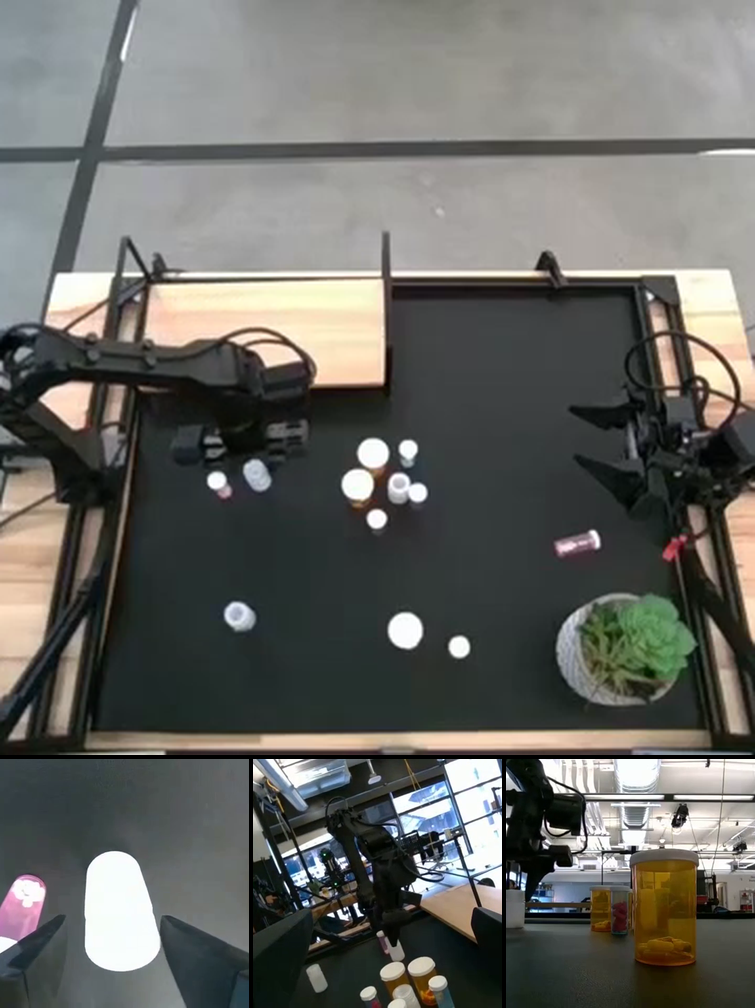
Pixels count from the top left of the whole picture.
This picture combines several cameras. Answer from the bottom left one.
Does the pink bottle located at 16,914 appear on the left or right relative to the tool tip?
The pink bottle located at 16,914? left.

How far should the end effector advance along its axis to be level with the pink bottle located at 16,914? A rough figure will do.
1 cm or so.

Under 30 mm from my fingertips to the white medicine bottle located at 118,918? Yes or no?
yes

